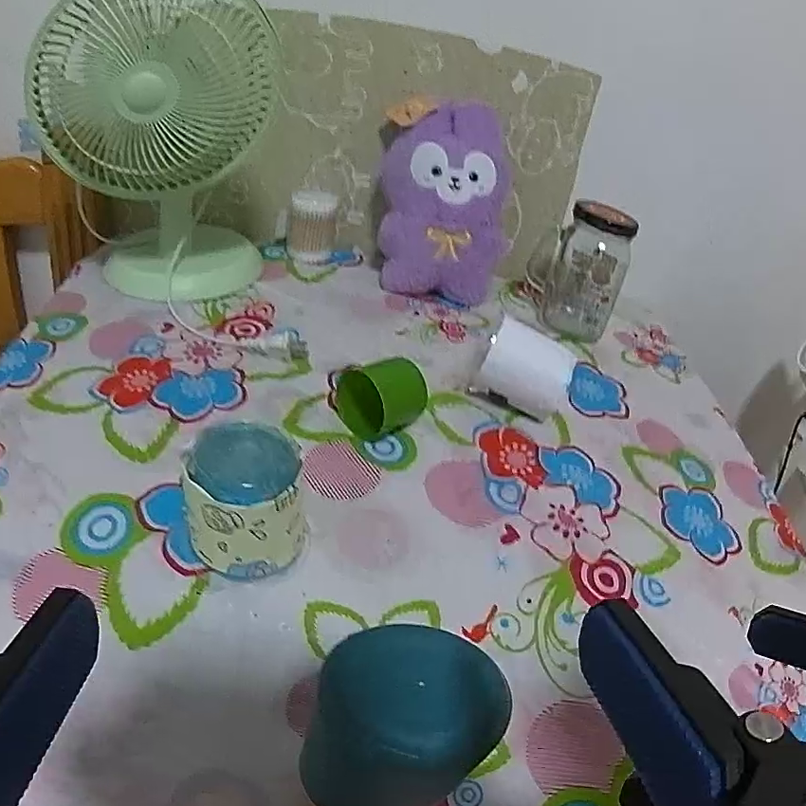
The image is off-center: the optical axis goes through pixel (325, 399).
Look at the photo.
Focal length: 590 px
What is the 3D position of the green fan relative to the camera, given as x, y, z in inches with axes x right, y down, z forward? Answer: (-5.6, -10.8, 14.8)
